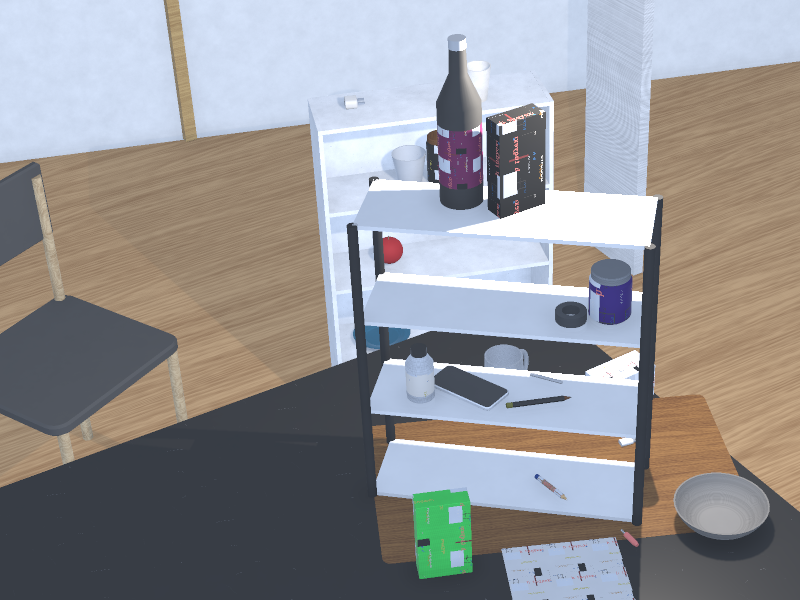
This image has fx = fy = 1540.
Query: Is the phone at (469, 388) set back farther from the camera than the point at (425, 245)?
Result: No
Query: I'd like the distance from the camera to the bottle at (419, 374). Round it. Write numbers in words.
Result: Two hundred eighty centimetres
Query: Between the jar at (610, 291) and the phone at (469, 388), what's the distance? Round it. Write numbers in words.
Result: Thirty-seven centimetres
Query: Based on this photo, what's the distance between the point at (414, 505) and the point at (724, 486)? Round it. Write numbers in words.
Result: Sixty-one centimetres
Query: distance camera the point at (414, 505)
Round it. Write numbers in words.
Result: Two hundred sixty-seven centimetres
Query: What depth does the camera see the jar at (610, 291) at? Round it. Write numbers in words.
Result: Two hundred sixty-three centimetres
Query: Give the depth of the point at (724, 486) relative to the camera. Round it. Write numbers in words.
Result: Two hundred eighty-seven centimetres
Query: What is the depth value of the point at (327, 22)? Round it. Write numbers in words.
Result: Five hundred fifty-nine centimetres
